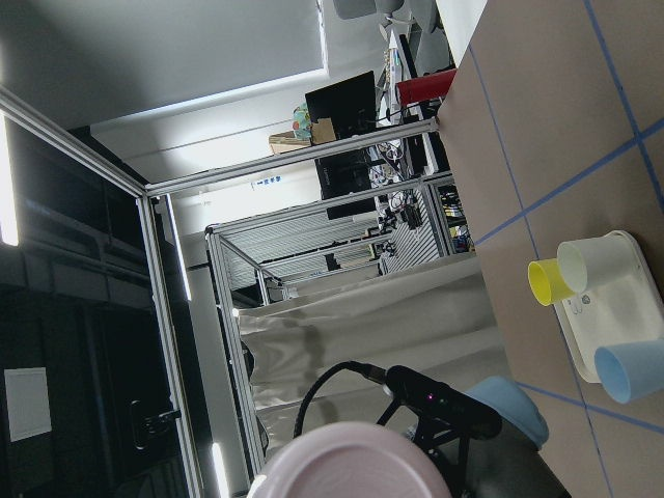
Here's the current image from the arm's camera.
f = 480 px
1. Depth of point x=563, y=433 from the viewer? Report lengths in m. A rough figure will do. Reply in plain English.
The estimated depth of point x=563, y=433 from the camera is 1.07 m.
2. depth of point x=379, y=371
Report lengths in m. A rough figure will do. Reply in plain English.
The depth of point x=379, y=371 is 0.39 m.
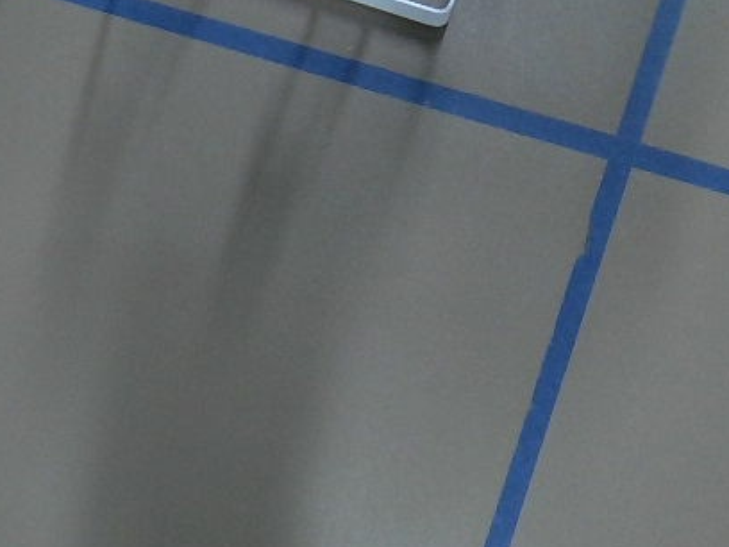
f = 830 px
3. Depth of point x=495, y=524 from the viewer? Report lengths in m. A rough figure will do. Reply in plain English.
The estimated depth of point x=495, y=524 from the camera is 0.34 m.
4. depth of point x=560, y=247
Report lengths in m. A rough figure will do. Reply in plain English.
The depth of point x=560, y=247 is 0.34 m.
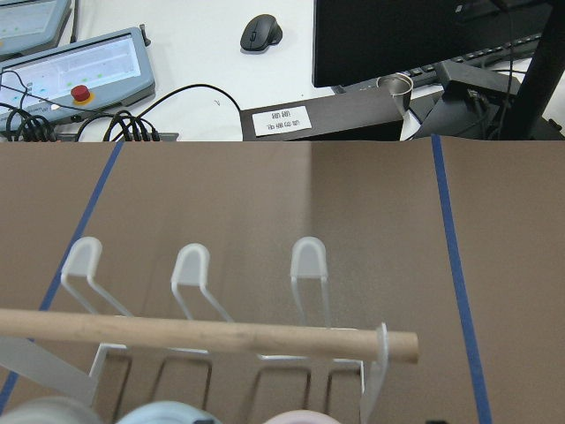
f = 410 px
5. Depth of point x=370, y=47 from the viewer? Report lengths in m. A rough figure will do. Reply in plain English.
The estimated depth of point x=370, y=47 from the camera is 0.48 m.
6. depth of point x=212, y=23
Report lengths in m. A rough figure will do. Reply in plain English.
The depth of point x=212, y=23 is 0.90 m.
